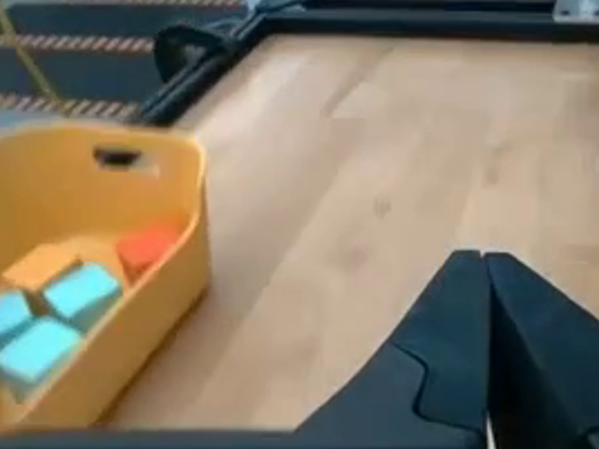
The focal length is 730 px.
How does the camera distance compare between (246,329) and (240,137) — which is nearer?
(246,329)

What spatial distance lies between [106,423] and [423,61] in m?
0.409

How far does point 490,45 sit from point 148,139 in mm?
355

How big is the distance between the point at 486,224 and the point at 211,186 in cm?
19.5

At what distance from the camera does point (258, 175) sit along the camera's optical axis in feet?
1.695

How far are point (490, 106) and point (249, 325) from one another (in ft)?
0.890

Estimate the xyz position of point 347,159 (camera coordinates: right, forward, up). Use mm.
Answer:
(35, 515, 46)

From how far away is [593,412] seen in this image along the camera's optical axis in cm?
6.1

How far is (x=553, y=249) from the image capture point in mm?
400

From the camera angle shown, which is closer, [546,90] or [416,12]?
[546,90]

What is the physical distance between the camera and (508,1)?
676mm

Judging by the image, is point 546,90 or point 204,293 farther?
point 546,90

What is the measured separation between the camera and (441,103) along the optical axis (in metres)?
0.558

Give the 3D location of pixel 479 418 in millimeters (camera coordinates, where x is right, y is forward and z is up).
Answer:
(15, 61, -17)

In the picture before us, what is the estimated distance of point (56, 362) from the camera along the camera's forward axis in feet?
1.162

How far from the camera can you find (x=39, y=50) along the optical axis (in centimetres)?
330.4

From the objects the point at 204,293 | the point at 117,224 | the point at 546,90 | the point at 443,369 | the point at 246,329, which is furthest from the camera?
the point at 546,90

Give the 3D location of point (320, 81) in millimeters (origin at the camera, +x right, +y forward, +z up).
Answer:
(20, 625, 124)

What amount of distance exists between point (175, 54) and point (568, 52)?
1.180 ft

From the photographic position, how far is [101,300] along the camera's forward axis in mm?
383

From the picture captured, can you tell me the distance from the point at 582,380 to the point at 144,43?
129.76 inches

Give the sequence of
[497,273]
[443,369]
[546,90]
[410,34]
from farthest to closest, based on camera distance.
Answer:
[410,34]
[546,90]
[497,273]
[443,369]

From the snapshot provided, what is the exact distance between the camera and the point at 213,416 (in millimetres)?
351
